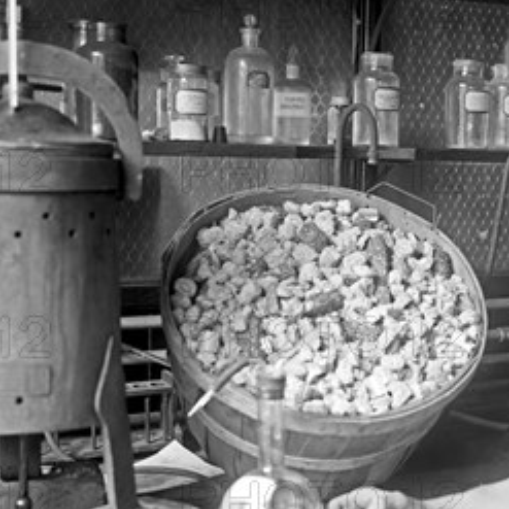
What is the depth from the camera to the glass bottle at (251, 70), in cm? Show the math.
Opposite edges: (249, 13), (249, 143)
Actual size parallel to the image plane: about 25.3 cm
Size in pixels = 143 - 13 = 130 px
Focal length: about 1280 px
Distance from the camera = focal length * actual size / size in pixels = 1280 * 25.3 / 130 = 249.1 cm
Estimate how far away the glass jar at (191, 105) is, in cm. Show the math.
Opposite edges: (182, 58), (182, 141)
Actual size parallel to the image plane: about 14.9 cm
Size in pixels = 141 - 58 = 83 px
Distance from the camera = focal length * actual size / size in pixels = 1280 * 14.9 / 83 = 229.8 cm
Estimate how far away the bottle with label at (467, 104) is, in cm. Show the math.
Opposite edges: (467, 58), (467, 149)
Actual size parallel to the image plane: about 19.2 cm
Size in pixels = 149 - 58 = 91 px
Distance from the camera = focal length * actual size / size in pixels = 1280 * 19.2 / 91 = 270.1 cm
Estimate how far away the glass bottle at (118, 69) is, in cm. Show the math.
Opposite edges: (107, 21), (107, 139)
Actual size parallel to the image plane: about 21.3 cm
Size in pixels = 139 - 21 = 118 px
Distance from the camera = focal length * actual size / size in pixels = 1280 * 21.3 / 118 = 231.1 cm
